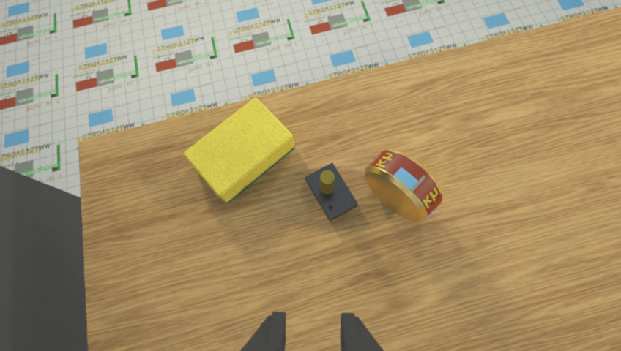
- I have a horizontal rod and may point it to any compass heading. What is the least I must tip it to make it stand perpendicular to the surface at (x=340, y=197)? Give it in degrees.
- 90 deg.
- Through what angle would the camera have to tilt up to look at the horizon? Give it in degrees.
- 71 deg.
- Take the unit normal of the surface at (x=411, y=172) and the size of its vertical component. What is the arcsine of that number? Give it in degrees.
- 89 deg.
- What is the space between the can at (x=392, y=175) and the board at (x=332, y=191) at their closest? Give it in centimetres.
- 2 cm.
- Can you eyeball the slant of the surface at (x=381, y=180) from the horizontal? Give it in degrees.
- 89 deg.
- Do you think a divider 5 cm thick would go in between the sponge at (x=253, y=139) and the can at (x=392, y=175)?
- Yep.
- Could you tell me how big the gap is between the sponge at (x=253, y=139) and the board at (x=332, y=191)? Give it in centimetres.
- 4 cm.
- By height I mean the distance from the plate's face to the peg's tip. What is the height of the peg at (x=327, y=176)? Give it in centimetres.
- 4 cm.
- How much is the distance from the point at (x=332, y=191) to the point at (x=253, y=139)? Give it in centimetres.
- 11 cm.
